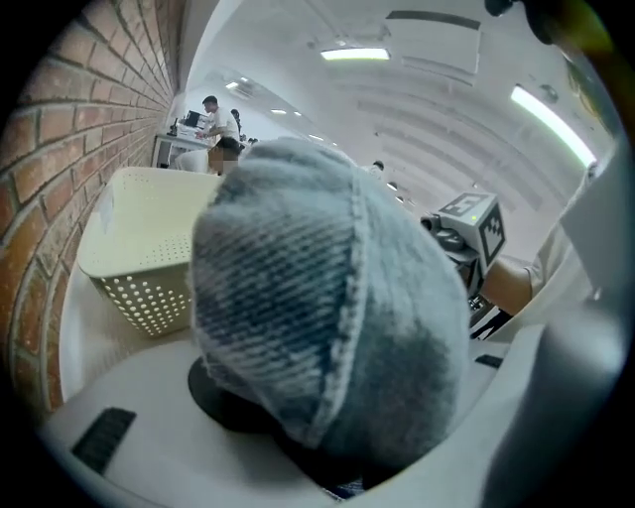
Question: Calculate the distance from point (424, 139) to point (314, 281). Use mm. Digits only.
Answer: 5143

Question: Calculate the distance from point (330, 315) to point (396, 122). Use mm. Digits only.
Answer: 5019

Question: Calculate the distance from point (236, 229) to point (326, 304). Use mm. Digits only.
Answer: 46

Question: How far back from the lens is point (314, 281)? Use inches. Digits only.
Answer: 2.1

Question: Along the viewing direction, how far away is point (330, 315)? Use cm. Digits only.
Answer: 5.3

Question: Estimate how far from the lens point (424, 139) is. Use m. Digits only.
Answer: 2.967

